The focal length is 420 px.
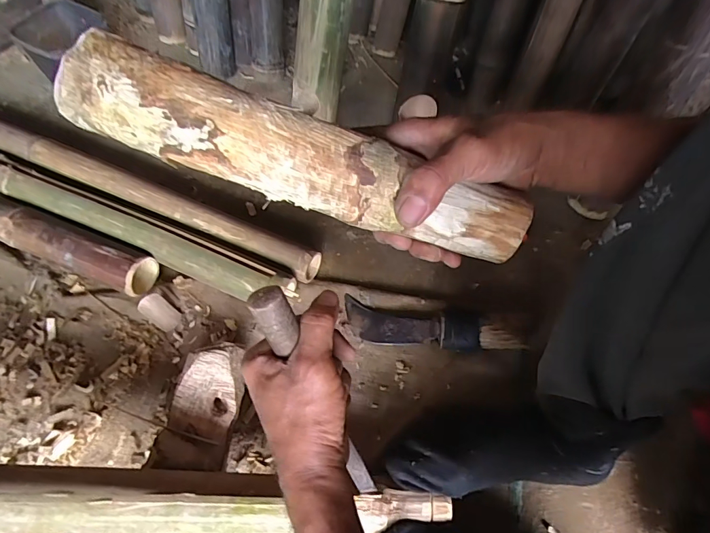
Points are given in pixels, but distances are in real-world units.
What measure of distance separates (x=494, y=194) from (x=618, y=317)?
12.8cm

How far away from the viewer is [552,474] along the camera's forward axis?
1.392 feet

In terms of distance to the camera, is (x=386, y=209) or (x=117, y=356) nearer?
(x=386, y=209)

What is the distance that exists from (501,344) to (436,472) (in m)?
0.181

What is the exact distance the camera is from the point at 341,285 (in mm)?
583

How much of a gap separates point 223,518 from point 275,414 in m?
0.172

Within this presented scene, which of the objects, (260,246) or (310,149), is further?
(260,246)

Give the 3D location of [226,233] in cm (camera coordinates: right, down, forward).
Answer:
(-17.6, -4.5, 57.4)

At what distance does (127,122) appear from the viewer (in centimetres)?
25.3

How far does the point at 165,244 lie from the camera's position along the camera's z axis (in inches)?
21.58

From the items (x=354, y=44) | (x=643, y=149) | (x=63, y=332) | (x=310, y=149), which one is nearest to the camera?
(x=310, y=149)

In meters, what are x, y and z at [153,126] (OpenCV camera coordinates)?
(-0.122, -0.084, 0.253)

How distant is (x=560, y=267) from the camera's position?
1.971 feet

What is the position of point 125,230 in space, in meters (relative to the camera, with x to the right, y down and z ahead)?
(-0.303, -0.048, 0.554)

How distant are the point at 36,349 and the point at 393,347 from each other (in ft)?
1.466

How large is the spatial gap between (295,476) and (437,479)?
0.682 ft

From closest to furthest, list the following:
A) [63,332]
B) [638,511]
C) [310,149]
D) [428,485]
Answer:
[310,149], [428,485], [638,511], [63,332]

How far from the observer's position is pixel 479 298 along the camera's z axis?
1.865 ft

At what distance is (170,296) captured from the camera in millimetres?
559

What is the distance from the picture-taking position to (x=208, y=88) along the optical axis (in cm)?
25.8

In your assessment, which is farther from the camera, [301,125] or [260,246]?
[260,246]

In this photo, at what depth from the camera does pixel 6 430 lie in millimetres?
477

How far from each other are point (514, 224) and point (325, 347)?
0.155 m
